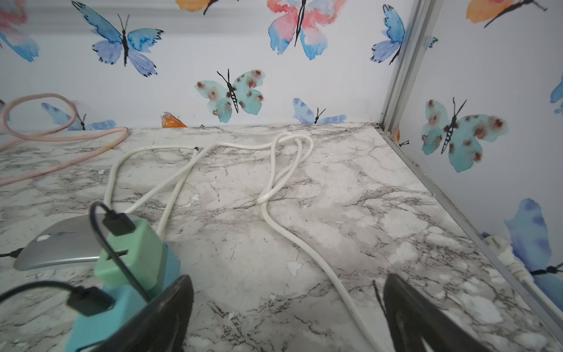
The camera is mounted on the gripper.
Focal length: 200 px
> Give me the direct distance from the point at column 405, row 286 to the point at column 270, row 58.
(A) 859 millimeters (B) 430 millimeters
(B) 430 millimeters
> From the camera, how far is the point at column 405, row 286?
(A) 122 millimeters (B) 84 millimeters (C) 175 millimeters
(B) 84 millimeters
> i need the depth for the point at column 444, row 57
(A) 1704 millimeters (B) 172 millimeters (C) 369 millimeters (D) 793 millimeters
(C) 369 millimeters
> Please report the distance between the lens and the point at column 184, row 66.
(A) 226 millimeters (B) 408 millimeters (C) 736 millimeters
(B) 408 millimeters
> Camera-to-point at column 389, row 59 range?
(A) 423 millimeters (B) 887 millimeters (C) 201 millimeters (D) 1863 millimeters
(A) 423 millimeters
